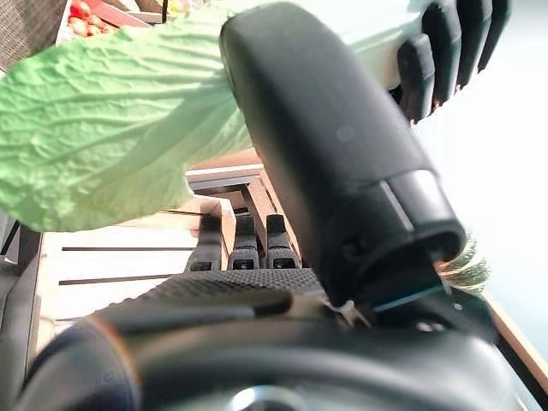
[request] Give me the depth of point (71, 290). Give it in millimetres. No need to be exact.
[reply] 409
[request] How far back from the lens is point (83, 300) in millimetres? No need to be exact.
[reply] 408
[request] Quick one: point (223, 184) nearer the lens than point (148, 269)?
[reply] No
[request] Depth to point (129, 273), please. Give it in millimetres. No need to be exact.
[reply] 481
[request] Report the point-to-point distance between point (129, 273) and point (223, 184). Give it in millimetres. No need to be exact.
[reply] 270
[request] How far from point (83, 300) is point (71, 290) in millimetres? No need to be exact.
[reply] 26
